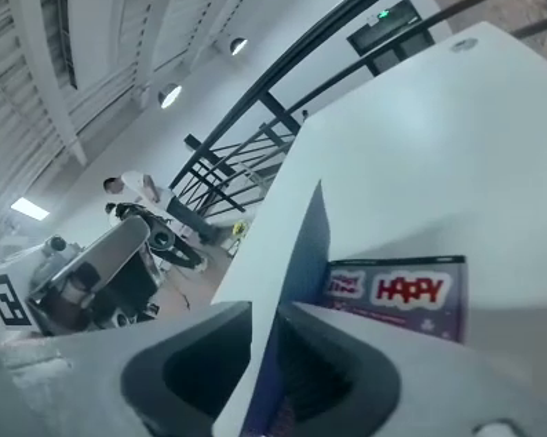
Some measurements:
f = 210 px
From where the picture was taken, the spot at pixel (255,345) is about 0.3 meters away.
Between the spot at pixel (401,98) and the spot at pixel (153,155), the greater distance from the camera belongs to the spot at pixel (153,155).
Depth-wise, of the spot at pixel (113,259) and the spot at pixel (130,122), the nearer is the spot at pixel (113,259).
